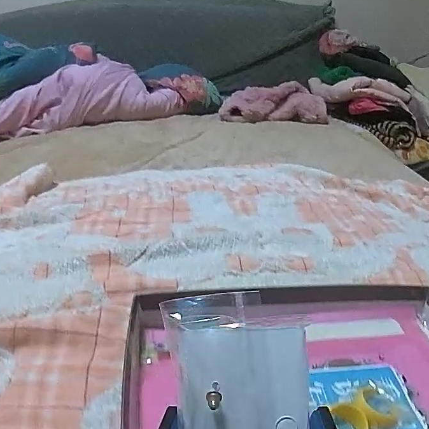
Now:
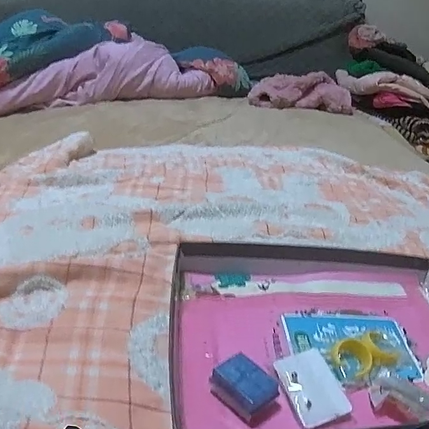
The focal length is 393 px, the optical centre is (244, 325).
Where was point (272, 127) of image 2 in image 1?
[244, 143]
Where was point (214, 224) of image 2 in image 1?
[179, 263]
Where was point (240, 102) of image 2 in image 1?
[211, 119]
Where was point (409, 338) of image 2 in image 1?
[410, 388]
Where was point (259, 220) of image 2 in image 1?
[231, 253]
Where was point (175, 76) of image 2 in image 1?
[143, 95]
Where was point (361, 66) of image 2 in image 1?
[335, 72]
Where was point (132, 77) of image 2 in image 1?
[97, 100]
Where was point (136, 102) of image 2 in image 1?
[103, 125]
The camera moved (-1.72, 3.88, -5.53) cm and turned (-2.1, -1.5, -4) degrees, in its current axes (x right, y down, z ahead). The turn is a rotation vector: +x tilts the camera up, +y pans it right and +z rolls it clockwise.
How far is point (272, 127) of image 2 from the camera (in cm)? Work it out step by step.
In image 1: (244, 143)
Lens distortion: too large to triangulate
Depth by eye ≈ 102.5 cm
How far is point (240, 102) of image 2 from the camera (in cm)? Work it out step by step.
In image 1: (211, 119)
Lens distortion: too large to triangulate
Depth by eye ≈ 132.2 cm
